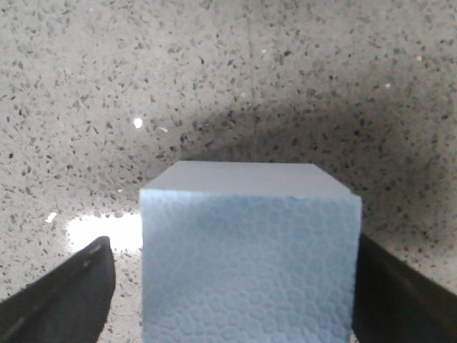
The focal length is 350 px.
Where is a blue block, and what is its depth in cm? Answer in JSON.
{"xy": [251, 243], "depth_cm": 9.6}
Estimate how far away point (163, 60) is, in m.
0.151
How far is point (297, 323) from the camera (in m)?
0.098
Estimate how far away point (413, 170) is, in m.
0.153
